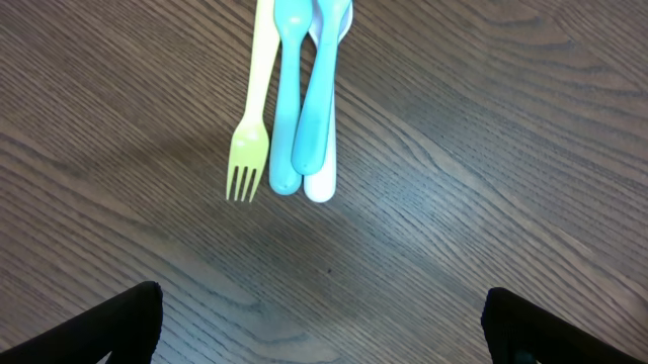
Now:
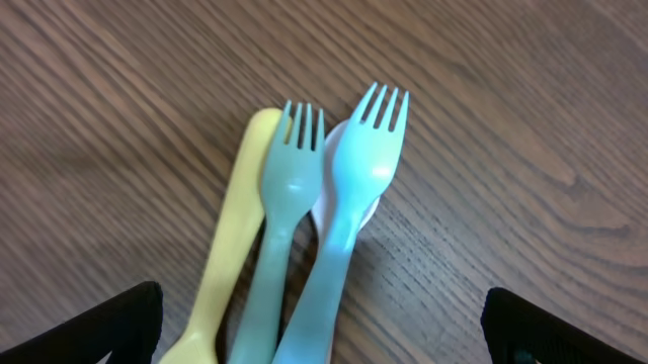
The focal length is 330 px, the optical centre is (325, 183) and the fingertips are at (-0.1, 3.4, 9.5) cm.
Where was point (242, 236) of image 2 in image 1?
[268, 57]
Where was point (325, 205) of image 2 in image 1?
[317, 27]
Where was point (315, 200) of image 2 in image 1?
[310, 23]
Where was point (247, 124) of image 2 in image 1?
out of view
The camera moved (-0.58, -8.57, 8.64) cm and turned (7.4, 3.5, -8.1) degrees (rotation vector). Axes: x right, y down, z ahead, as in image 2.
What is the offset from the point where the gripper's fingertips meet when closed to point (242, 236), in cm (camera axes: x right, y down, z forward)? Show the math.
Same point in image 1: (268, 57)
Lens distortion: small
With the camera's turn undone = (268, 57) rotated by (-7.4, -3.5, 8.1) degrees = (265, 95)
Shift in y = 95 - 236 = -141 px
Pixels from centre = 95 - 183 = -88 px
Depth = (focal length × move down - pixels from centre × move ahead) / shift = (330 × (-8.57) - (-88) × 8.64) / (-141) = (-2828.1 - (-760.32)) / (-141) = -2067.78 / (-141) = 14.7 cm
Right of the camera = (x - centre x) × depth / focal length = (242 - 325) × 14.7 / 330 = -3.7 cm
Down from the camera = (y - centre y) × depth / focal length = (236 - 183) × 14.7 / 330 = 2.4 cm
Offset = (right, down, depth) - fingertips = (-3.7, 2.4, 14.7) - (-0.1, 3.4, 9.5) = (-3.6, -1.0, 5.2) cm
Between the fingers? no
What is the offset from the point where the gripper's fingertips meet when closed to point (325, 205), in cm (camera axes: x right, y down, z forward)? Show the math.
Same point in image 1: (317, 27)
Lens distortion: small
With the camera's turn undone = (317, 27) rotated by (-7.4, -3.5, 8.1) degrees = (316, 75)
Shift in y = 75 - 205 = -130 px
Pixels from centre = 75 - 183 = -108 px
Depth = (focal length × move down - pixels from centre × move ahead) / shift = (330 × (-8.57) - (-108) × 8.64) / (-130) = (-2828.1 - (-933.12)) / (-130) = -1894.98 / (-130) = 14.6 cm
Right of the camera = (x - centre x) × depth / focal length = (325 - 325) × 14.6 / 330 = 0.0 cm
Down from the camera = (y - centre y) × depth / focal length = (205 - 183) × 14.6 / 330 = 1.0 cm
Offset = (right, down, depth) - fingertips = (0.0, 1.0, 14.6) - (-0.1, 3.4, 9.5) = (0.1, -2.4, 5.1) cm
Between the fingers? no
